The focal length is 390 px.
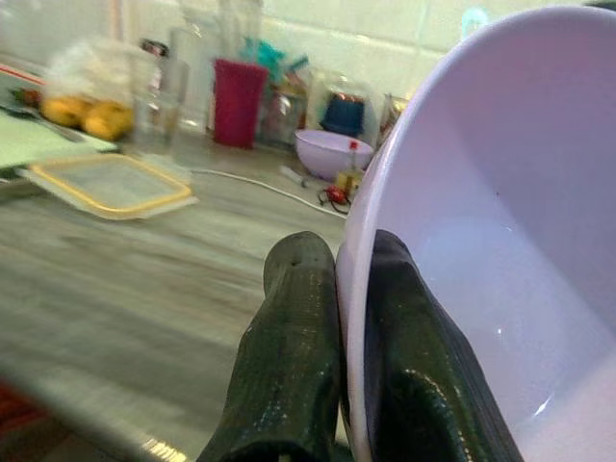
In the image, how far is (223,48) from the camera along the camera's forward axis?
0.80 m

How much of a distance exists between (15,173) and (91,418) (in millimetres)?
347

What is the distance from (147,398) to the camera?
21.4 cm

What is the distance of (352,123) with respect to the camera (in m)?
0.77

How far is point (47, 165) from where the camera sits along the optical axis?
0.43 metres

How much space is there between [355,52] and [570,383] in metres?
0.74

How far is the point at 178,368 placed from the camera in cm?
23.9

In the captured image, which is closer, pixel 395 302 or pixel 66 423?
pixel 395 302

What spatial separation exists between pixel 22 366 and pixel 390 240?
0.24 metres

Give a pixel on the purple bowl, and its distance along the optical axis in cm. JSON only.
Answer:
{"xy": [480, 241], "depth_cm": 12.2}

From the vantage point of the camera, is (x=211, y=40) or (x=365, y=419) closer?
(x=365, y=419)

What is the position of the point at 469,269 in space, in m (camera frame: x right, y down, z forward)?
(0.051, 0.014, 0.120)

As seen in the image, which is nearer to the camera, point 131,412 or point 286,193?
point 131,412

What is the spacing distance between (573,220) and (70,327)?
27.9 cm

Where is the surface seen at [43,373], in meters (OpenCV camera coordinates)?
(-0.145, 0.083, 0.217)

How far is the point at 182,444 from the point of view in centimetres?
19.5

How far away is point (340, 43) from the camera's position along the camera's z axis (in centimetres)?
76.6

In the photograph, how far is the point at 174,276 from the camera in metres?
0.33
